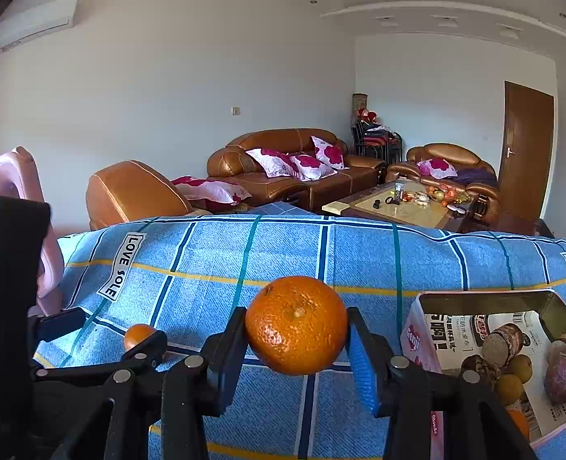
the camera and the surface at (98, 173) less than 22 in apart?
No
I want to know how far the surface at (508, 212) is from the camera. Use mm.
About 2698 mm
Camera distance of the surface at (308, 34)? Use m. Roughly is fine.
About 2.76 m
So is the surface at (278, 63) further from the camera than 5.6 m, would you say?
No
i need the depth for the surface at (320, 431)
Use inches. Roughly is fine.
About 5 in
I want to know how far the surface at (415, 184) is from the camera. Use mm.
About 1978 mm
